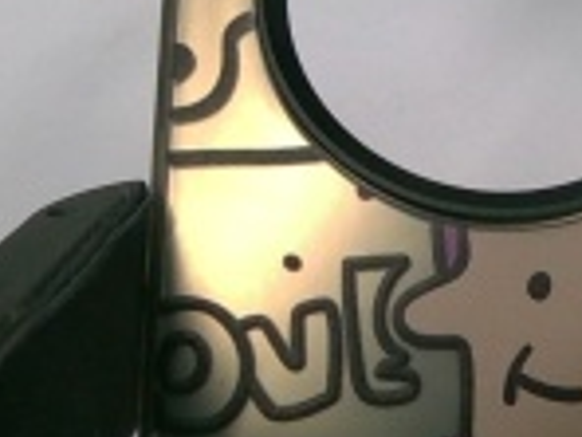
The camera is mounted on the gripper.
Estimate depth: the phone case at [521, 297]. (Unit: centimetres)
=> 8.2cm.
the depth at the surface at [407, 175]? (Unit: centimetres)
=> 8.7cm.
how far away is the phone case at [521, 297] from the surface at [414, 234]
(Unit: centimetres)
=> 1.2cm.
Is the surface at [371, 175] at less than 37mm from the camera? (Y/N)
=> N.
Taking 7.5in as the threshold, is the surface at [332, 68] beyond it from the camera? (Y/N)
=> Y.
